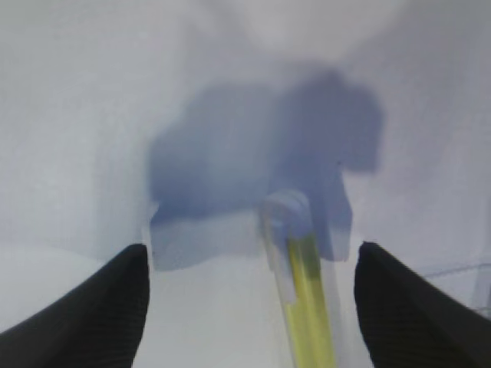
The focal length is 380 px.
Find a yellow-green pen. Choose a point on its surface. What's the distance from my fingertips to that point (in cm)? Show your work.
Where the fingertips would meet: at (252, 270), depth ≈ 12.0 cm
Yellow-green pen: at (287, 221), depth ≈ 11.7 cm
Ahead = object depth − fingertip depth = 11.7 − 12.0 = -0.3 cm
Right of the fingertips ≈ 1.1 cm
Down from the fingertips ≈ -1.6 cm
Total distance = √(ahead² + right² + down²) = √((-0.3)² + 1.1² + (-1.6)²) = 2.0 cm
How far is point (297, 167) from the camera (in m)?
0.120
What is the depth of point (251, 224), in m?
0.126
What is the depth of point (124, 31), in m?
0.104
